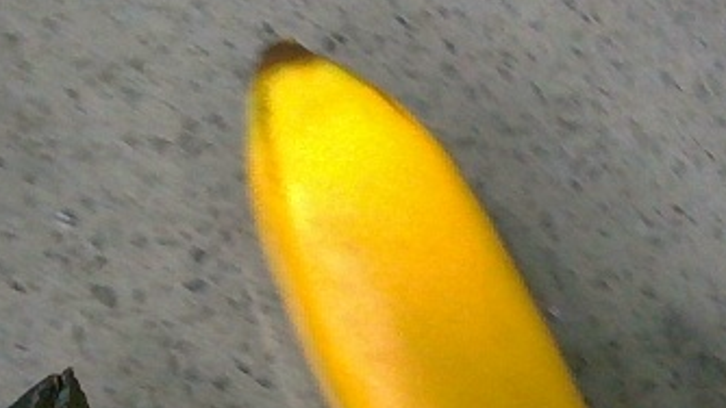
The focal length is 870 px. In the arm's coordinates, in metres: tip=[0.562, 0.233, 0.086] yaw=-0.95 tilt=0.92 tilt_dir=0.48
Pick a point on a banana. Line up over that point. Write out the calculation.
Banana: at (405, 317)
Spot straight below the gripper: (383, 403)
Error right in the image ≈ 0.002 m
Error up in the image ≈ 0.012 m
Image right, in the arm's axes = (cos(yaw), sin(yaw)) = (cos(-0.95), sin(-0.95)) = (0.582, -0.813)
Image up, in the arm's axes = (-sin(yaw), cos(yaw)) = (0.813, 0.582)
Move = error right * image right + error up * image up = 0.002 * (0.582, -0.813) + 0.012 * (0.813, 0.582) = (0.011, 0.005) m
New position = tip + move = (0.562, 0.233) + (0.011, 0.005) = (0.573, 0.238) m
Length of the move = sqrt(0.011^2 + 0.005^2) = 0.012 m
Lined up before moving (within 0.02 m)? 0.012 < 0.02, so yes
